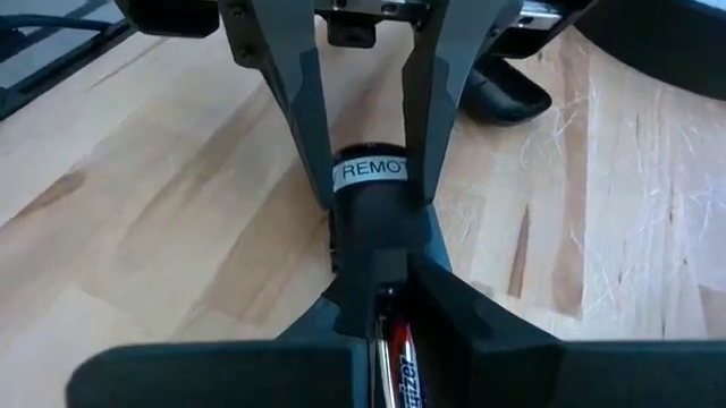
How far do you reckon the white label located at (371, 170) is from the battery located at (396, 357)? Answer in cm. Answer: 7.0
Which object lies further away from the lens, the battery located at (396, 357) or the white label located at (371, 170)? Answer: white label
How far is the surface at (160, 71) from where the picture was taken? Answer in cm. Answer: 20.2
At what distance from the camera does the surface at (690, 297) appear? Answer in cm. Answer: 14.2
